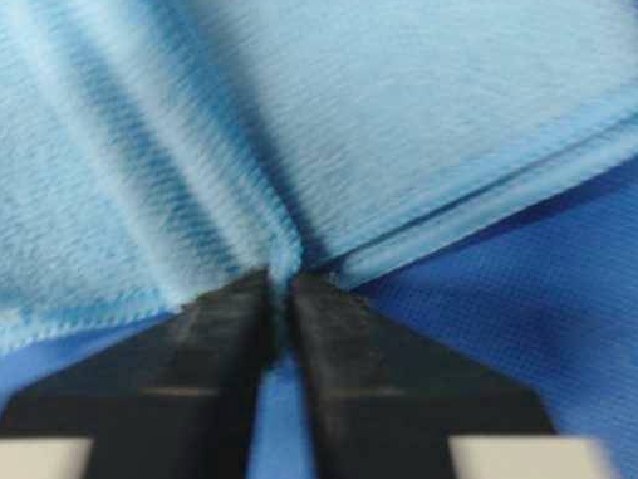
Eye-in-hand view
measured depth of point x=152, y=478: 2.7in
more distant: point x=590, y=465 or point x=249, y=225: point x=249, y=225
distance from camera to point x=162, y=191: 6.3in
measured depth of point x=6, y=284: 6.6in
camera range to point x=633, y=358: 5.8in
